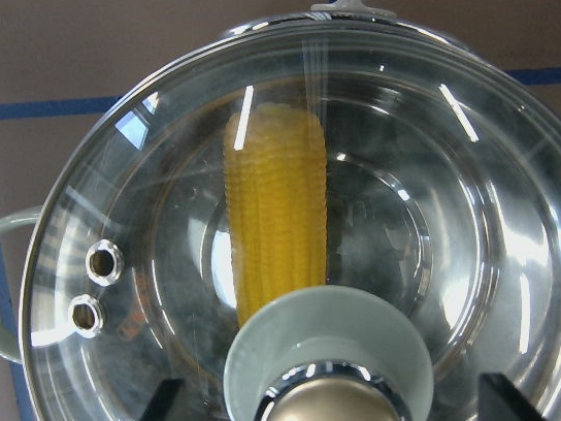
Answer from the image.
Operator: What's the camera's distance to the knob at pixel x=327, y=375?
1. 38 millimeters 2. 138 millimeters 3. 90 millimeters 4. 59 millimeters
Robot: 2
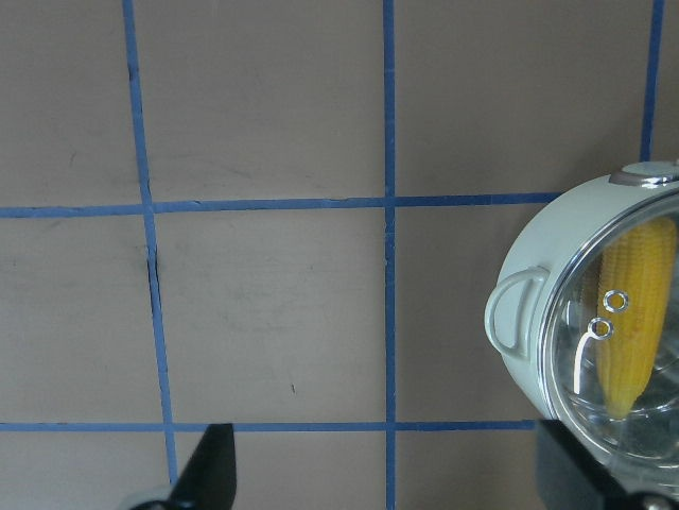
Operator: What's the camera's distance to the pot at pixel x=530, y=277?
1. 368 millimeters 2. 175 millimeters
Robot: 1
